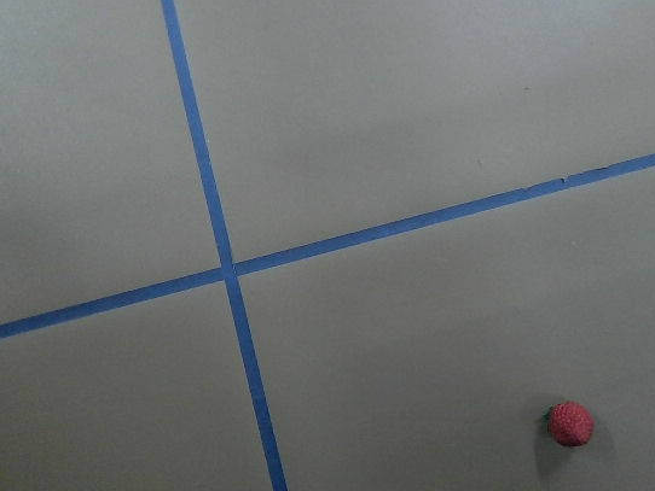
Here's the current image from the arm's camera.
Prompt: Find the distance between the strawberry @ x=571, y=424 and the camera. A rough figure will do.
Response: Estimated at 39 cm.

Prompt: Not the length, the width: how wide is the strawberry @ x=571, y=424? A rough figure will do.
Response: Just about 3 cm.

